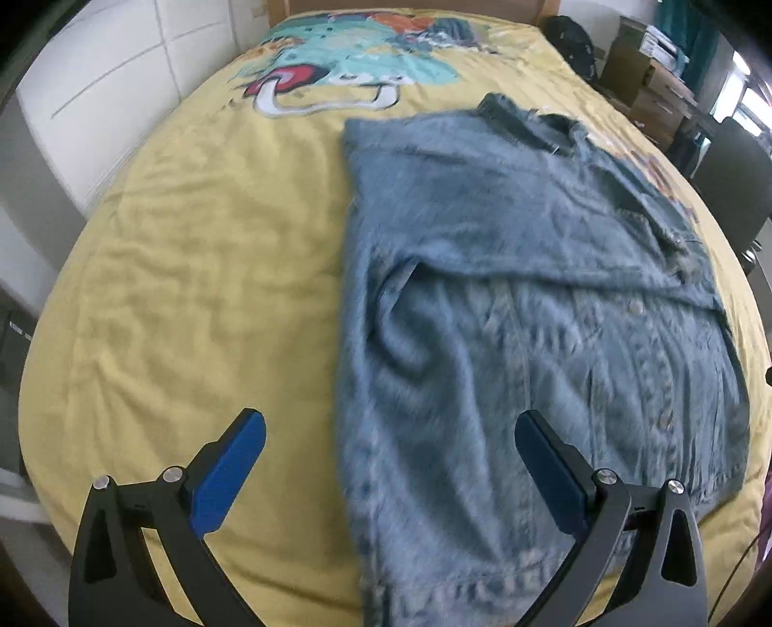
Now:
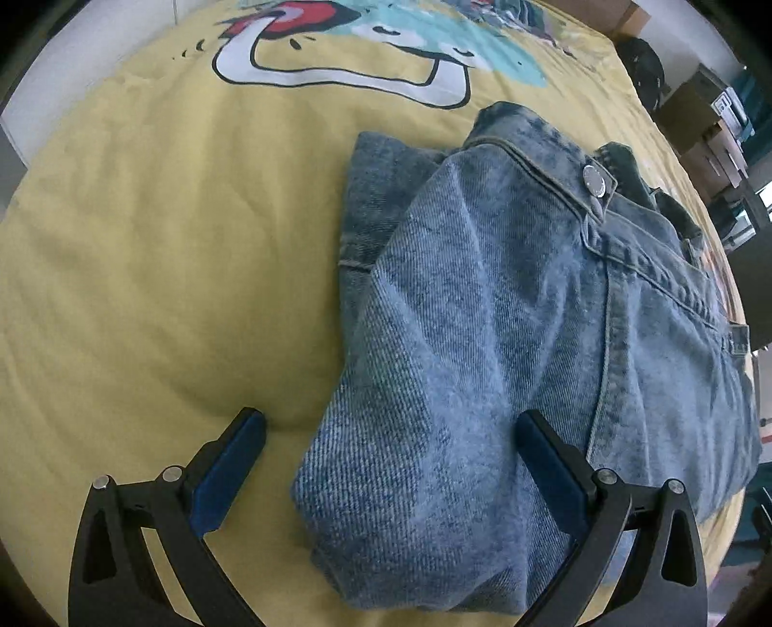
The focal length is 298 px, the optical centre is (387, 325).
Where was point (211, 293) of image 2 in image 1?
[294, 175]
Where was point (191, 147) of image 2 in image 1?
[266, 141]
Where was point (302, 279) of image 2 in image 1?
[331, 165]
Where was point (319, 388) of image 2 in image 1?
[342, 188]
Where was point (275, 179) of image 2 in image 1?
[313, 143]
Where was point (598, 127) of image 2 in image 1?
hidden
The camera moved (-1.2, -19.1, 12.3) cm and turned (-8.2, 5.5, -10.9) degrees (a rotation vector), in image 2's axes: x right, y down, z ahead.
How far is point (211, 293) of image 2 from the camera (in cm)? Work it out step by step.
Match in image 1: (294, 175)
Lens distortion: too large to triangulate
Depth by eye ≈ 10.5 cm
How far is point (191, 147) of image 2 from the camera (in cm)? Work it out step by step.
Match in image 1: (266, 141)
Lens distortion: too large to triangulate
Depth by eye ≈ 12.3 cm
